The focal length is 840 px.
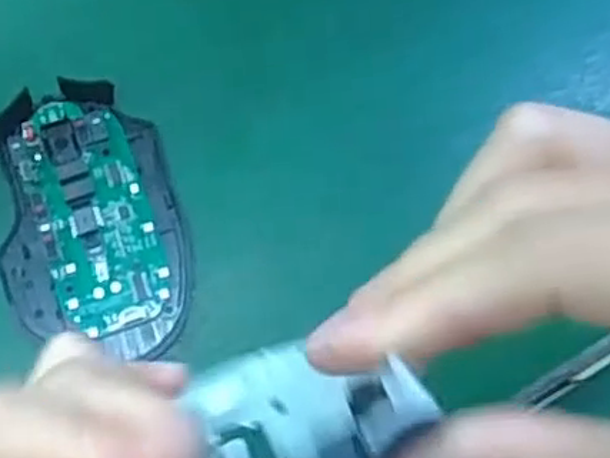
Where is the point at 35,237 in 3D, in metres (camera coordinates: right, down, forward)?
(-0.108, 0.004, 0.329)

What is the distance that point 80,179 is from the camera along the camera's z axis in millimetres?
334

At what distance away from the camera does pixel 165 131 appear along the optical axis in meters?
0.457

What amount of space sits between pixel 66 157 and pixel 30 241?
3.7cm

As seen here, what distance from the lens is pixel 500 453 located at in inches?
5.93

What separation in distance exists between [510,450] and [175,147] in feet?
1.099

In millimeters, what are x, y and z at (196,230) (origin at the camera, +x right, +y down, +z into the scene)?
(-60, 0, 460)

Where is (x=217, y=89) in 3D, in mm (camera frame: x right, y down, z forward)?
(-49, -78, 464)

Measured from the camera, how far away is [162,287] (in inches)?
12.98

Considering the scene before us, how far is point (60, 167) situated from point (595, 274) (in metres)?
0.236

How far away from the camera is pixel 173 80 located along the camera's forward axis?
45.9 cm

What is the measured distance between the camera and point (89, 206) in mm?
332

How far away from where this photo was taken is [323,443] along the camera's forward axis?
13.7cm

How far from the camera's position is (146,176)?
0.344 metres

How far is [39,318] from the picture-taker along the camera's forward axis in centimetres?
32.6

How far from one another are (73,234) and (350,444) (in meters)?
0.217

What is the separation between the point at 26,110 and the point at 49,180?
0.112ft

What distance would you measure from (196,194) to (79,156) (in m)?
0.131
